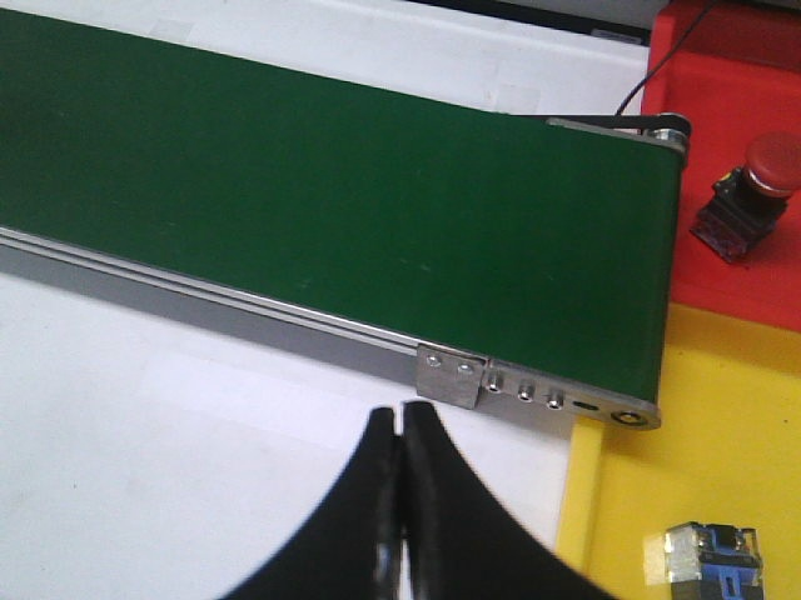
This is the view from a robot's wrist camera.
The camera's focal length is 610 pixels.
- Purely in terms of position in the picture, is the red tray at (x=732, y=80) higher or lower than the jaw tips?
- higher
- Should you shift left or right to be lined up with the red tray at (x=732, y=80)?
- right
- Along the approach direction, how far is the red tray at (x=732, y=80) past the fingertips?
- 37 centimeters
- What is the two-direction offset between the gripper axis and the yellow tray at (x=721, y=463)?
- 17 centimeters to the right and 13 centimeters down
